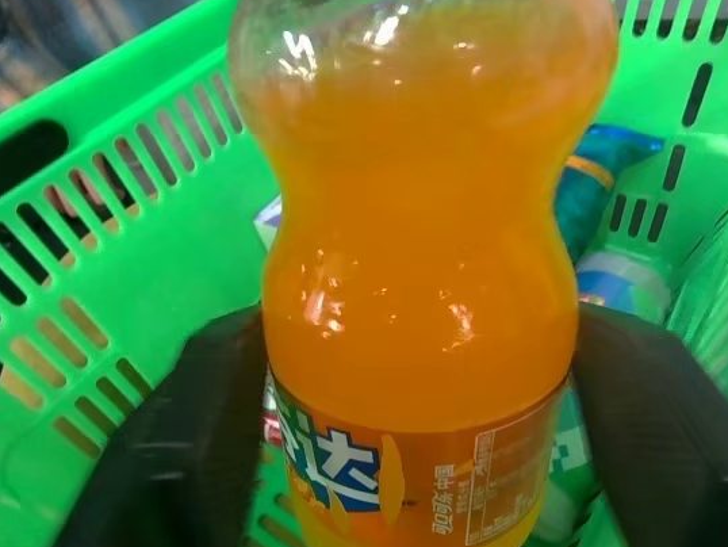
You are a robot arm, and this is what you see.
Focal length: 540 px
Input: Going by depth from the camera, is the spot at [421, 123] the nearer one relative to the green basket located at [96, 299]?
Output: Yes
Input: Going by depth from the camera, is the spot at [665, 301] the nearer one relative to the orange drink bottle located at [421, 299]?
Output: No
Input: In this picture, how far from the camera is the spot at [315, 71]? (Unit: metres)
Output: 0.071
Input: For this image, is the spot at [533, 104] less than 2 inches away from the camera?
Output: No
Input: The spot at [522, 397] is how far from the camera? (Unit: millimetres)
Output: 83
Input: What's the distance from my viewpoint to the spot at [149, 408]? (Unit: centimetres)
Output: 7.2
